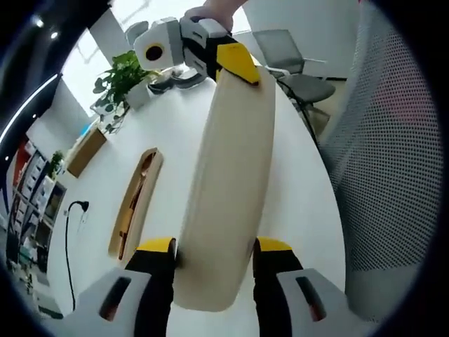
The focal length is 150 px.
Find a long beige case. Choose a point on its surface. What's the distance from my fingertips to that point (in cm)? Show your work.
Where the fingertips would meet: pixel (215, 226), depth: about 12.4 cm
Long beige case: pixel (220, 226), depth: about 9.1 cm
Forward = object depth - fingertip depth = 9.1 - 12.4 = -3.3 cm
Right of the fingertips: about 0.4 cm
Down from the fingertips: about -1.4 cm
Distance = sqrt(forward^2 + right^2 + down^2) = sqrt((-3.3)^2 + 0.4^2 + (-1.4)^2) = 3.6 cm
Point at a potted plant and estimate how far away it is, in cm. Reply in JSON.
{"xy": [122, 83], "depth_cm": 56.6}
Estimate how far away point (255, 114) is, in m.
0.11
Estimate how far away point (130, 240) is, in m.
0.18
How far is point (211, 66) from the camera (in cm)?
14.4
